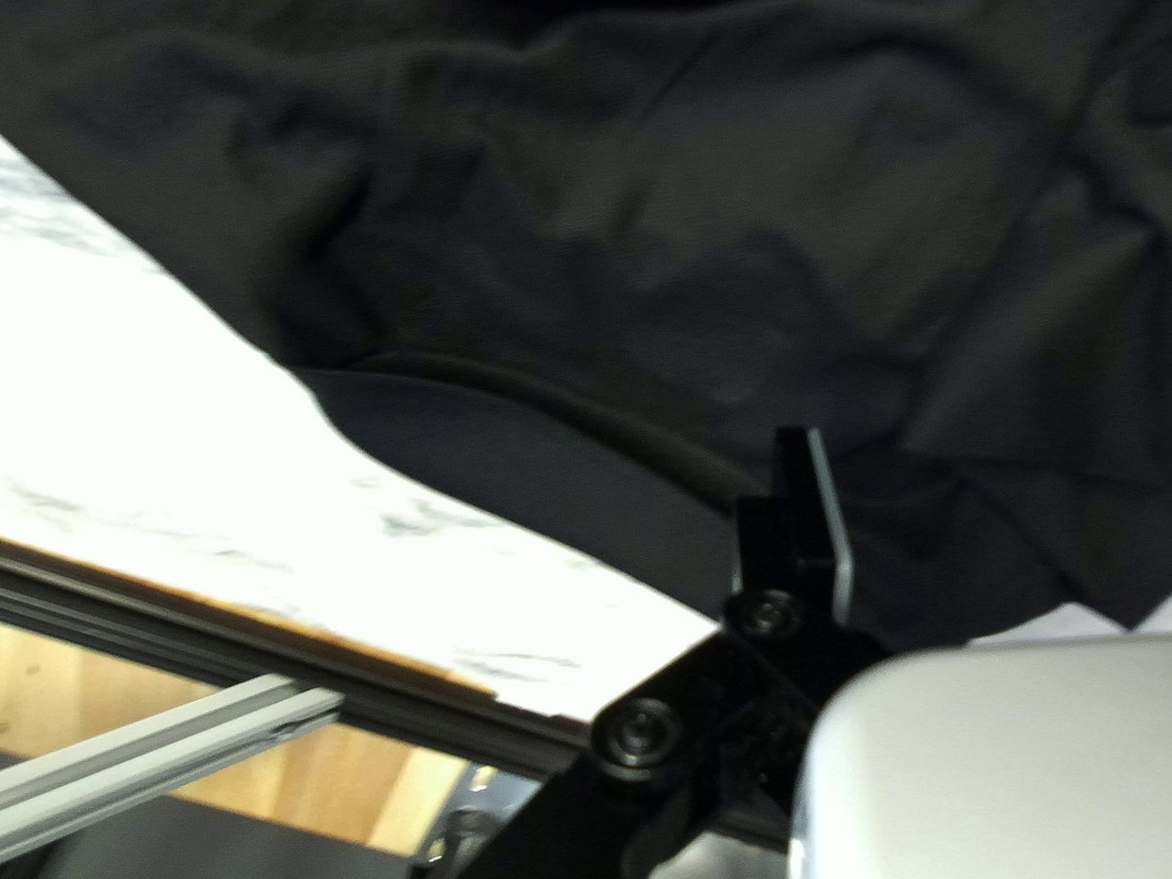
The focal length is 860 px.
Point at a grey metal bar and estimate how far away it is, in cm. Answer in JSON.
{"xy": [115, 772], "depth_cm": 26.4}
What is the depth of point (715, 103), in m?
0.18
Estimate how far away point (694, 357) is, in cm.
22.0
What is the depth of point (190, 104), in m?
0.17
